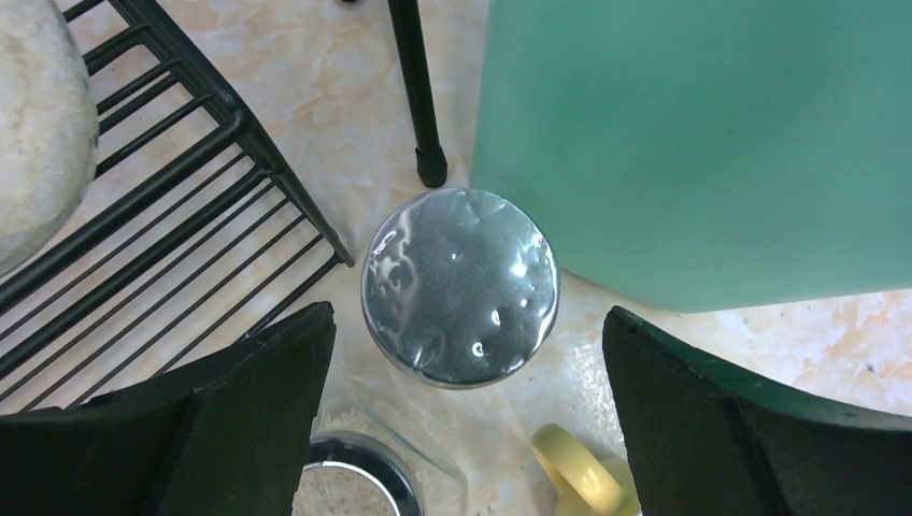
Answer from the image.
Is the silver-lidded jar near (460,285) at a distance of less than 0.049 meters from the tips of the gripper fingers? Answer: yes
